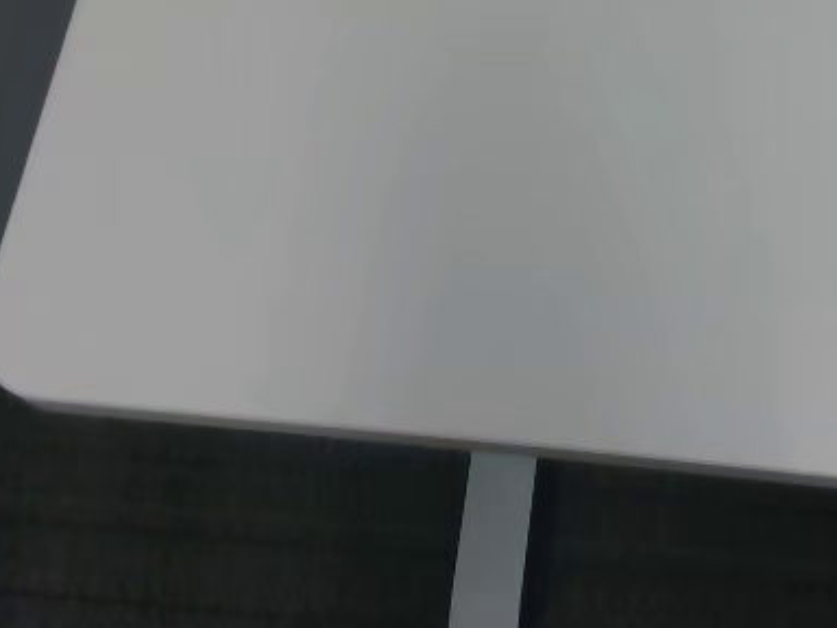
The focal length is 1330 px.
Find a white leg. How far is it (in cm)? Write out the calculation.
Position in the image: (484, 611)
Opposite edges: (460, 543), (527, 551)
Size in pixels = sqrt((527 - 460)^2 + (551 - 543)^2) = 67 px
Physical size: about 6.5 cm
Depth = focal length * physical size / size in pixels = 1330 * 6.5 / 67 = 129.0 cm
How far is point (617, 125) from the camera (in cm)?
52.2
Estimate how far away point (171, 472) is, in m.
1.35
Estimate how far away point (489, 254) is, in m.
0.50
